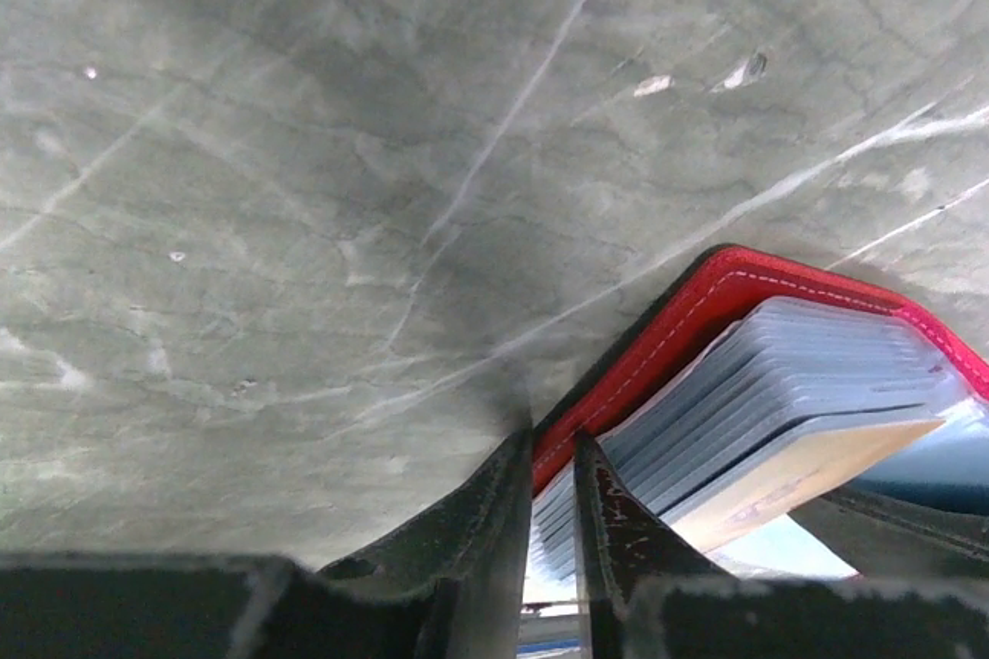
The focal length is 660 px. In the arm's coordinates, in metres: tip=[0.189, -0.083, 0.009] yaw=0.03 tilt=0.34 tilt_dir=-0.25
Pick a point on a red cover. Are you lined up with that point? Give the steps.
Red cover: at (742, 275)
Where the gripper would land: (548, 432)
Offset right in the picture ≈ 0.037 m
Offset up in the picture ≈ 0.045 m
Picture right, in the arm's axes = (cos(yaw), sin(yaw)) = (cos(0.03), sin(0.03)) = (1.000, 0.030)
Picture up, in the arm's axes = (-sin(yaw), cos(yaw)) = (-0.030, 1.000)
Move = offset right × picture right + offset up × picture up = 0.037 × (1.000, 0.030) + 0.045 × (-0.030, 1.000) = (0.036, 0.046) m
New position = tip + move = (0.189, -0.083) + (0.036, 0.046) = (0.225, -0.037) m
Distance to move = √(0.036² + 0.046²) = 0.058 m
Lined up (within 0.02 m)? 0.058 ≥ 0.02, so no
